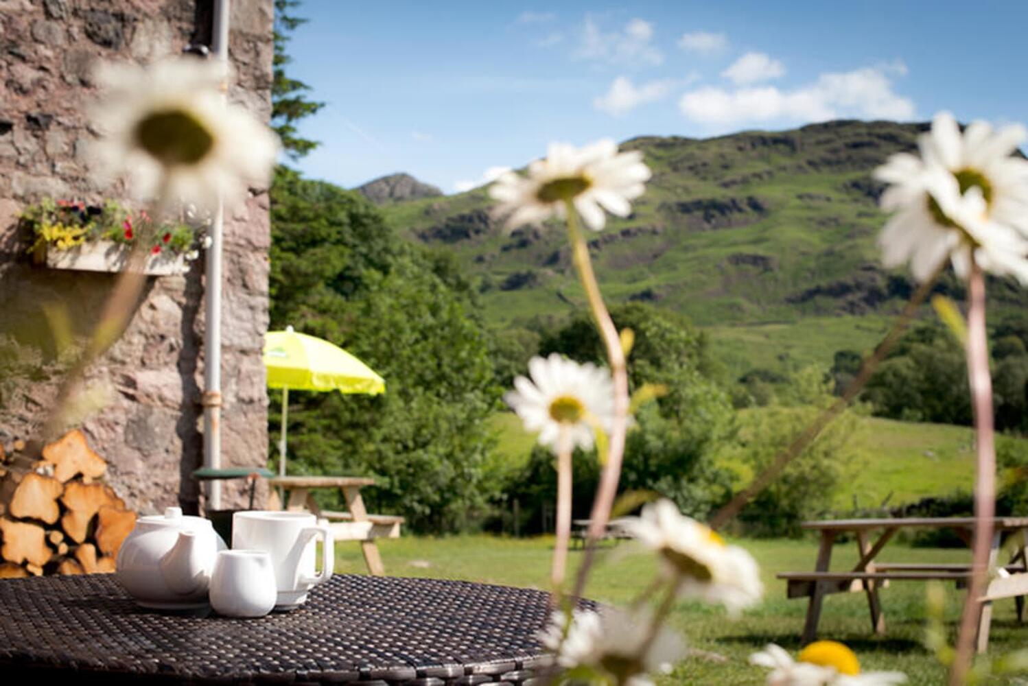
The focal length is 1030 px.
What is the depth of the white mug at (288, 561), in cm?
161.9
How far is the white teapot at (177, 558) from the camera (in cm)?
160.8
